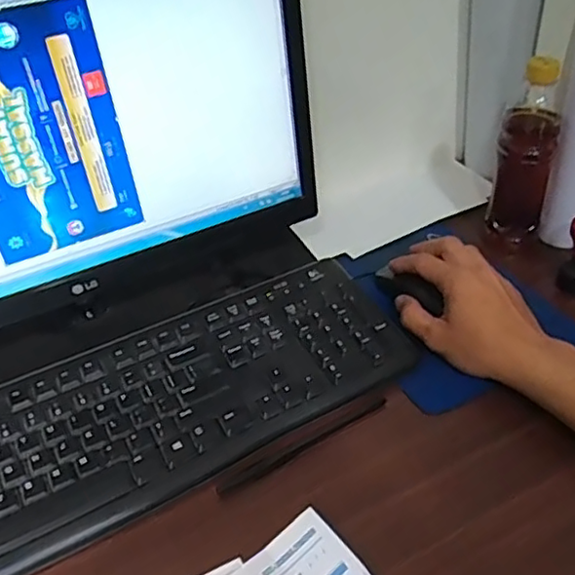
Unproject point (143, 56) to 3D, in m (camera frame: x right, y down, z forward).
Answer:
(-0.154, -0.248, 0.673)

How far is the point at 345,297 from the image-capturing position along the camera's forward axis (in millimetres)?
567

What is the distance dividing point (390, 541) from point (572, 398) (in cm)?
16.3

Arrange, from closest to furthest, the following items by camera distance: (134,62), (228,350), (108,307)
(228,350) → (108,307) → (134,62)

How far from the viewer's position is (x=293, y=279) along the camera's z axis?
0.589m

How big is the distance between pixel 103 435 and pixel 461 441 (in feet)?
0.868

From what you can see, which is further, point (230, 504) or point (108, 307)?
point (108, 307)

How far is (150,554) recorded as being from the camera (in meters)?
0.418

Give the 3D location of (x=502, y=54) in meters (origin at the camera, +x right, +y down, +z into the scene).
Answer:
(0.226, -0.246, 0.651)

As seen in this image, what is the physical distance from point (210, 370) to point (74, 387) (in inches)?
4.24

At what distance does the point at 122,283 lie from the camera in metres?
0.603

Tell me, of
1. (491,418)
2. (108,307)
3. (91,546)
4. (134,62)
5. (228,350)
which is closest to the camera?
(91,546)

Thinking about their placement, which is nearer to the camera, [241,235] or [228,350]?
[228,350]

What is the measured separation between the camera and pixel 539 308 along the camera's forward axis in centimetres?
56.8

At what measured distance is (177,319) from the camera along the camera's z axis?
555 mm

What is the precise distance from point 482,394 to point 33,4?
1.394 ft

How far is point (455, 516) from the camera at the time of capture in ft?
1.395

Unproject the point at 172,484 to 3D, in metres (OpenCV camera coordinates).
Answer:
(-0.081, 0.139, 0.448)

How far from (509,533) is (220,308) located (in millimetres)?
292

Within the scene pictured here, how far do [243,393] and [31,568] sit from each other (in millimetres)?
182

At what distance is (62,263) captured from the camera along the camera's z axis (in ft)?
1.623

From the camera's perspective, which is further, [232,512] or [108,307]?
[108,307]

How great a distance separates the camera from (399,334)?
1.747 feet
